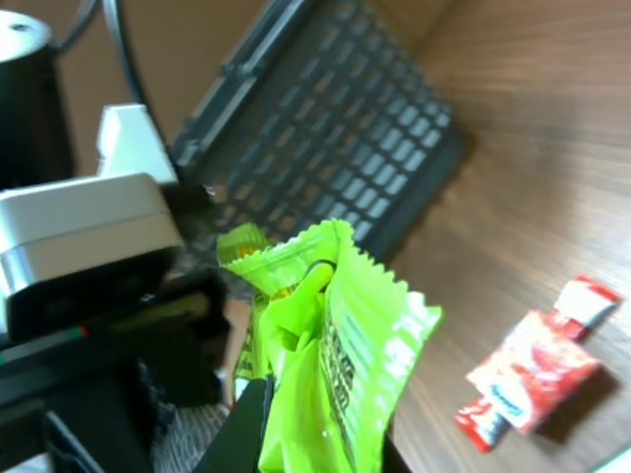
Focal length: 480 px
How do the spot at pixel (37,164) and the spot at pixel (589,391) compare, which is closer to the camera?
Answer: It looks like the spot at pixel (37,164) is nearer.
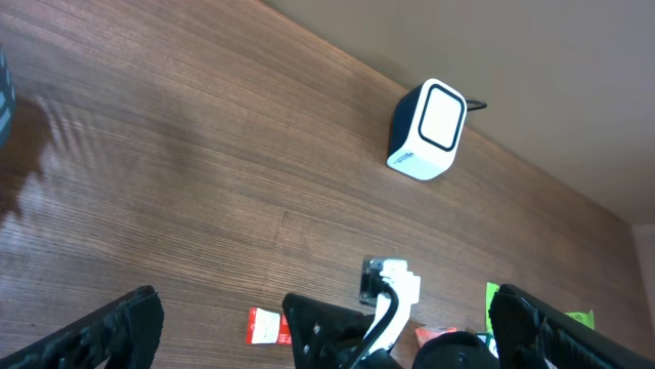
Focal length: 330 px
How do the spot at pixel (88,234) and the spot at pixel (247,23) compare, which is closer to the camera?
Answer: It looks like the spot at pixel (88,234) is nearer.
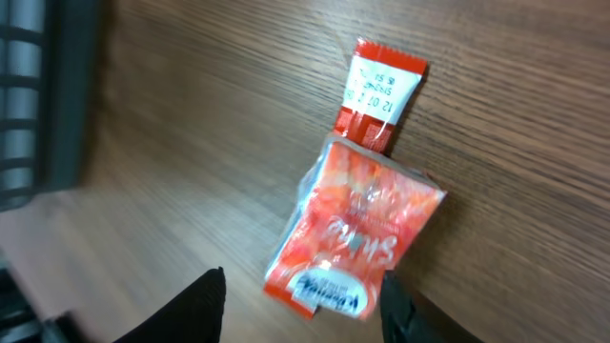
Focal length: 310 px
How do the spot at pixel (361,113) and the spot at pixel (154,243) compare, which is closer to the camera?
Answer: It looks like the spot at pixel (361,113) is nearer.
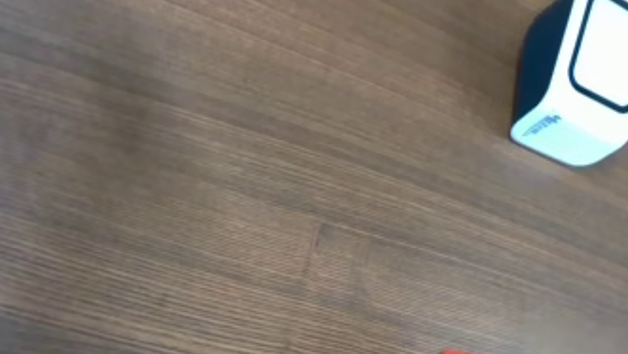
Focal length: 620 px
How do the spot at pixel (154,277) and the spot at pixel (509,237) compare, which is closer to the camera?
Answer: It looks like the spot at pixel (154,277) is nearer.
